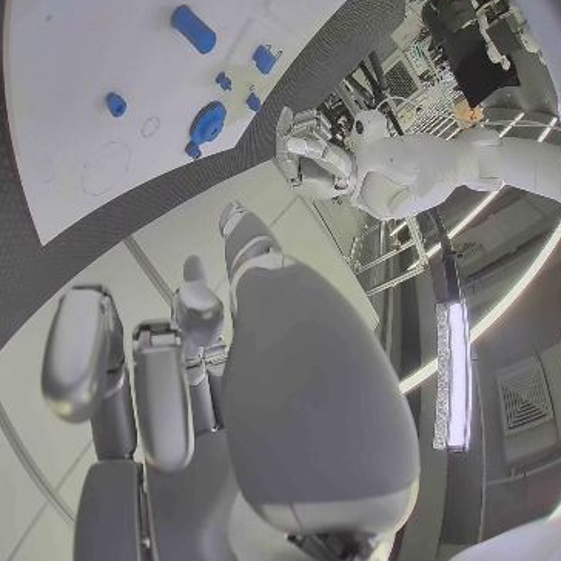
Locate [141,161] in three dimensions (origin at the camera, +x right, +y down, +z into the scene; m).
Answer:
(-0.179, -0.133, 0.221)

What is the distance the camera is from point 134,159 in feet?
0.68

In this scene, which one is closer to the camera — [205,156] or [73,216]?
[73,216]

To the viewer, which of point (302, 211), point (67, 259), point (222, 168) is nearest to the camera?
point (67, 259)

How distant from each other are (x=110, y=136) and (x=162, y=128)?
0.254ft

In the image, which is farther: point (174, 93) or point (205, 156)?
point (205, 156)

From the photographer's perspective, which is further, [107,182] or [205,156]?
[205,156]

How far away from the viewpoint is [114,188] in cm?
21.0

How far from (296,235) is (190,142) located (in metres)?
0.97

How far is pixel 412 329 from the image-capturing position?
2.41 m

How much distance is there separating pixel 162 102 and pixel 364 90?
30.68 inches

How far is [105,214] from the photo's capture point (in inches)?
9.24

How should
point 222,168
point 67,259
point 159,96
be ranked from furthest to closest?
point 222,168
point 67,259
point 159,96

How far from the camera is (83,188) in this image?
0.16 metres

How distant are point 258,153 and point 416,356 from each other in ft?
8.52

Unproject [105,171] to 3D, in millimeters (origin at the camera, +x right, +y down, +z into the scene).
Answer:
(-195, -107, 173)

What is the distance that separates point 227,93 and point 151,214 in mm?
251

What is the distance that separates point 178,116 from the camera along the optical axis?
8.51 inches

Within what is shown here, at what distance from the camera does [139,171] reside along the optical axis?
23.4cm

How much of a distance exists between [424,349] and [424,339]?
0.313 feet

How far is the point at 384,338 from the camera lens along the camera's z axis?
2.32 metres

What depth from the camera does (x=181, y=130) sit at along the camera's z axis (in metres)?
0.24

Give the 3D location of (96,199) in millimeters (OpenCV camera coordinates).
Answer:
(-225, -88, 188)
